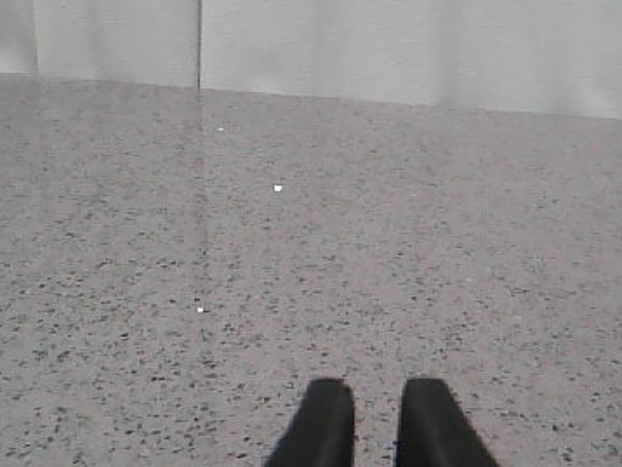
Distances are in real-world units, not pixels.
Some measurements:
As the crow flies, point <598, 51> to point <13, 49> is 43 centimetres.
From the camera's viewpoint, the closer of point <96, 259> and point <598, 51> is point <96, 259>.
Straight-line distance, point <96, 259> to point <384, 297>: 13 centimetres.
